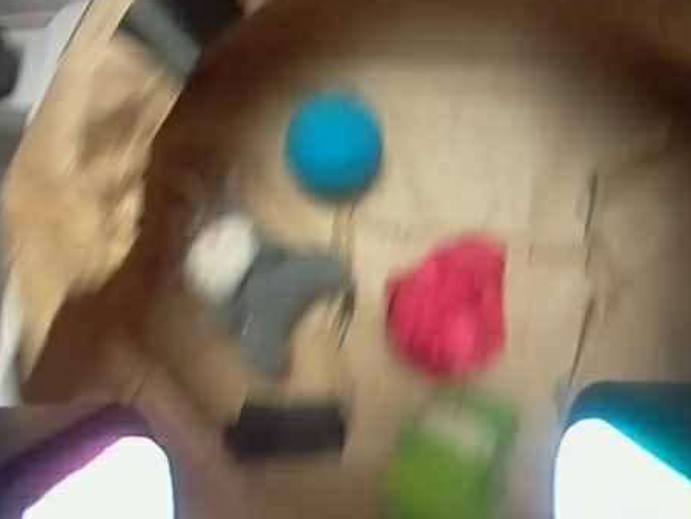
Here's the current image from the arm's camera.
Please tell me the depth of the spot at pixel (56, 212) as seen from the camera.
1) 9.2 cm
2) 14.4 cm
2
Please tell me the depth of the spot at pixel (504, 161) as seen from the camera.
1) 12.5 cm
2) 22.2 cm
2
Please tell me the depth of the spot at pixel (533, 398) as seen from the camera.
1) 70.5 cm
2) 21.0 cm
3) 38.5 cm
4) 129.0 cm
2
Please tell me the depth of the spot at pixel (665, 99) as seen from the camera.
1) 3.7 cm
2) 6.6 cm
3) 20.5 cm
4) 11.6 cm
3
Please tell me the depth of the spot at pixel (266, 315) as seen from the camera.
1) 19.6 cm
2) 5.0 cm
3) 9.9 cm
1
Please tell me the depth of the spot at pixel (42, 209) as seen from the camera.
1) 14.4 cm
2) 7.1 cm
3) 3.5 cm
1
